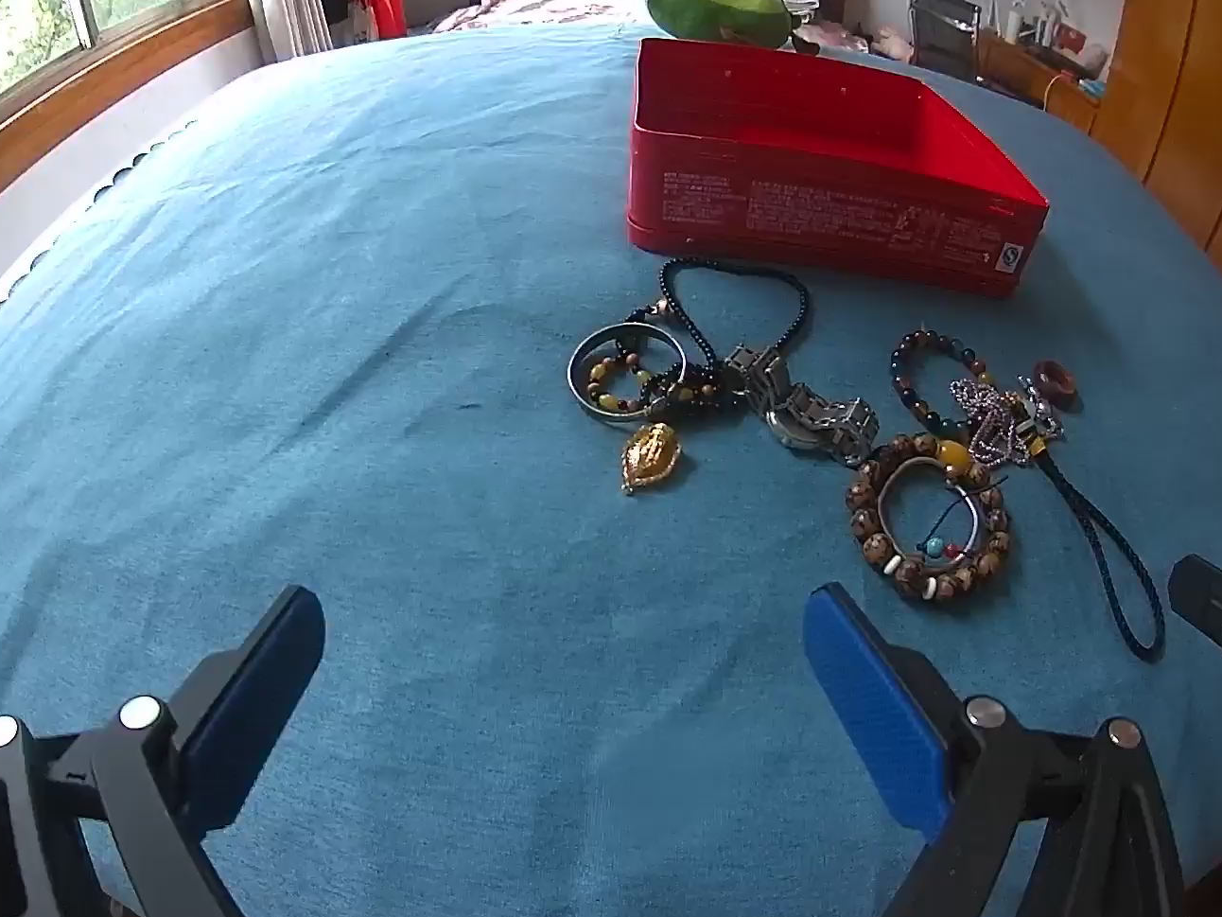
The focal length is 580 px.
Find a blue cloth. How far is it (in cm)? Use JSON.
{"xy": [564, 752], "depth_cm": 15.1}
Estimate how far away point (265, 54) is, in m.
1.52
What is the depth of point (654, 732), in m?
0.15
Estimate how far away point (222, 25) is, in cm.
130.2
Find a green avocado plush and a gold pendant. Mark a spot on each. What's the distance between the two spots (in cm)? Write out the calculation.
Green avocado plush: at (695, 5), depth ≈ 54.7 cm
Gold pendant: at (654, 449), depth ≈ 21.0 cm
Gap across the image ≈ 53.4 cm
Depth gap = 54.7 - 21.0 = 33.7 cm
Straight-line distance = sqrt(gap across the image^2 + depth gap^2) = sqrt(53.4^2 + 33.7^2) = 63.1 cm
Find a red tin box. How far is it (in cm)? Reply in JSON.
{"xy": [759, 154], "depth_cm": 24.6}
